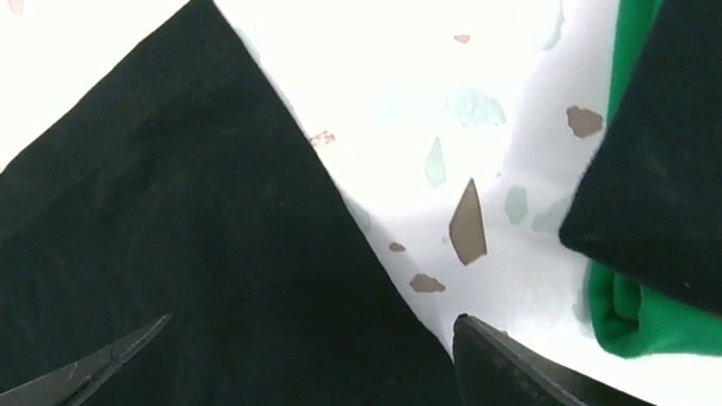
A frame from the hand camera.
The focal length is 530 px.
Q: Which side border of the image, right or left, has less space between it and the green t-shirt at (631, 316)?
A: right
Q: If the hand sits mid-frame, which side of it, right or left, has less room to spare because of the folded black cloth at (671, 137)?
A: right
